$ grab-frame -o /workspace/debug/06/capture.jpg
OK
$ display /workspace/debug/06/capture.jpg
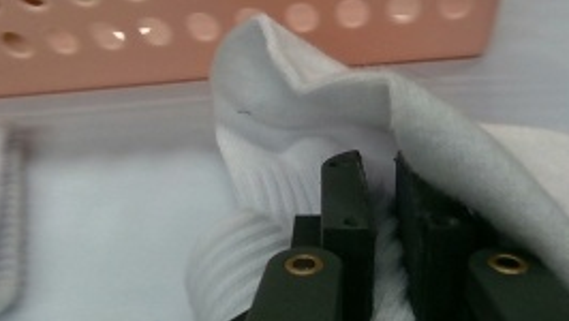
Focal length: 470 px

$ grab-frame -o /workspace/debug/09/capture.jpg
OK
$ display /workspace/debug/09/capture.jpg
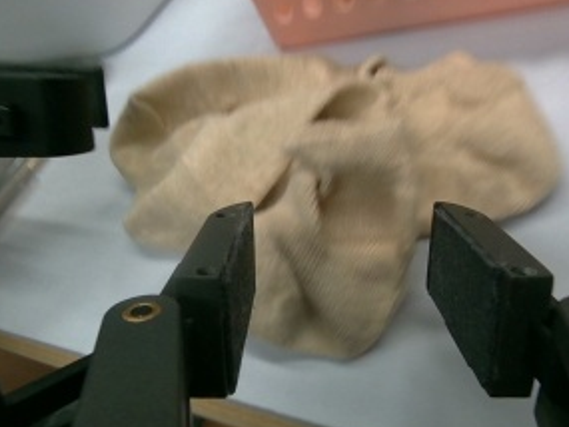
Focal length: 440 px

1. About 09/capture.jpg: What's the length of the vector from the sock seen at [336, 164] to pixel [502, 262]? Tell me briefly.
The vector from the sock seen at [336, 164] to pixel [502, 262] has a length of 4.8 cm.
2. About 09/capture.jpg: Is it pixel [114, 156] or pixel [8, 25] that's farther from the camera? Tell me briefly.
Of pixel [114, 156] and pixel [8, 25], the one farther from the camera is pixel [8, 25].
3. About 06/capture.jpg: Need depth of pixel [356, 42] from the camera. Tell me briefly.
The camera is separated from pixel [356, 42] by 14.4 cm.
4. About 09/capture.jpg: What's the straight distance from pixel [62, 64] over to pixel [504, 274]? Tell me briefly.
As the crow flies, pixel [62, 64] to pixel [504, 274] is 34.8 cm.
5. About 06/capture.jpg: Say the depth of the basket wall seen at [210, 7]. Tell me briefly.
Along the camera's viewing axis, the basket wall seen at [210, 7] is 13.8 cm out.
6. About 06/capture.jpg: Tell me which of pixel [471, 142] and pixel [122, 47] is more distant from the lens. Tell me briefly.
For pixel [471, 142] versus pixel [122, 47], the deeper object is pixel [122, 47].
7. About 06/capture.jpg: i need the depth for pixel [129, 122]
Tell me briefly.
The camera sees pixel [129, 122] at a depth of 15.6 cm.
